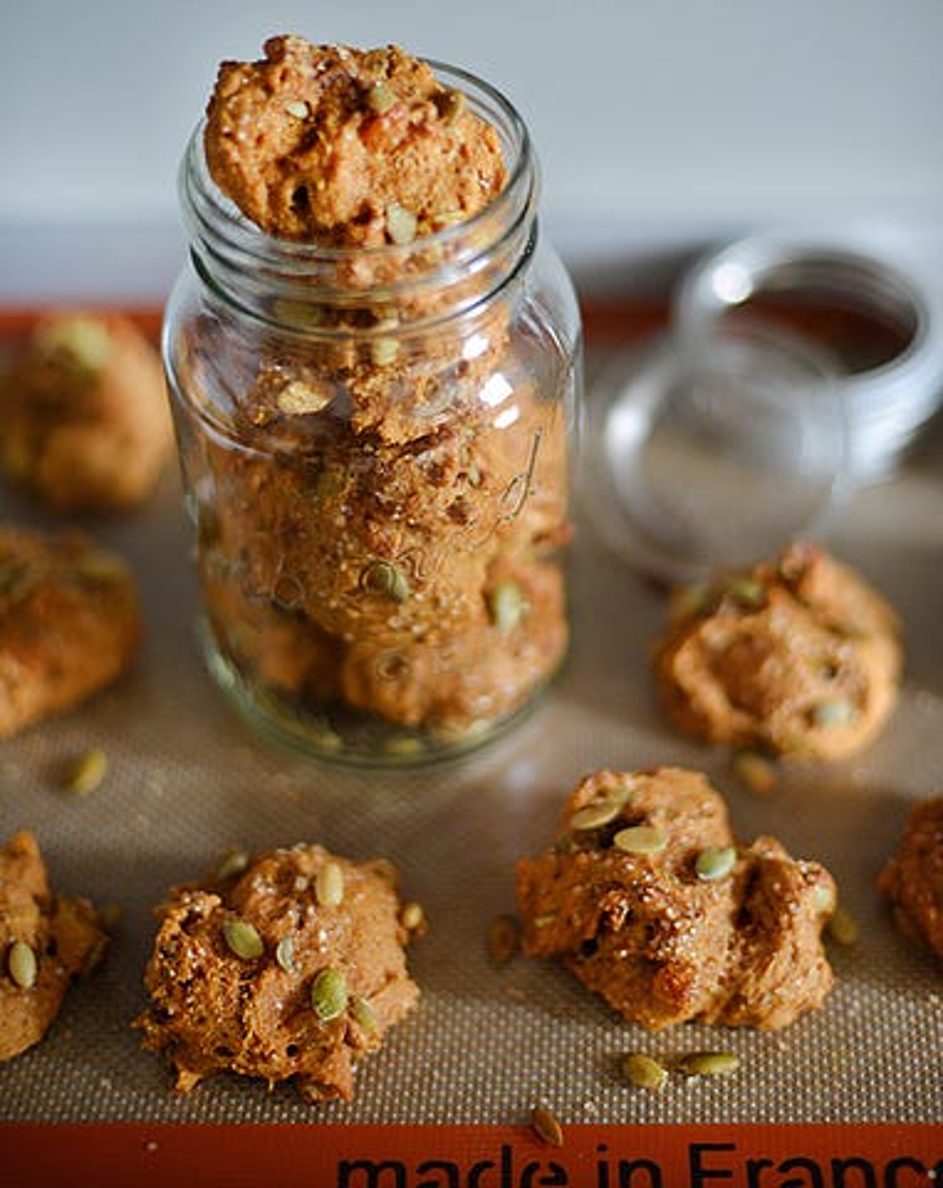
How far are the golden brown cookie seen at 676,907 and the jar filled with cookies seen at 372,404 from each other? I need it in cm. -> 11.2
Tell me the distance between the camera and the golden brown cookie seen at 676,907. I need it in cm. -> 43.6
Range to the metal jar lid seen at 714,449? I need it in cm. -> 56.1
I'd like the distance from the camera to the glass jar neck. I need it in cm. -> 40.8
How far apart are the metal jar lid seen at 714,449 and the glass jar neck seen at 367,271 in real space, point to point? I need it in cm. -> 17.3
